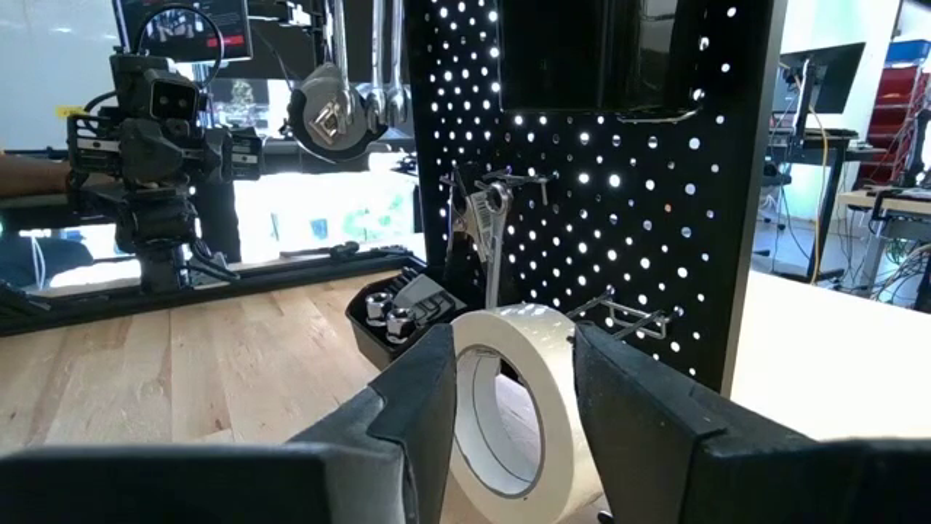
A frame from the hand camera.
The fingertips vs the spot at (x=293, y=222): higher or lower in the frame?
Lower.
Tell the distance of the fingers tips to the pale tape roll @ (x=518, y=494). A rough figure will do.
Approximately 17 cm.
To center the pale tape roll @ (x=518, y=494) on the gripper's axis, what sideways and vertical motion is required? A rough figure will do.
Right by 1 cm, down by 14 cm.
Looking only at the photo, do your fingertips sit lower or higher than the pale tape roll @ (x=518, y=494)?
Higher.
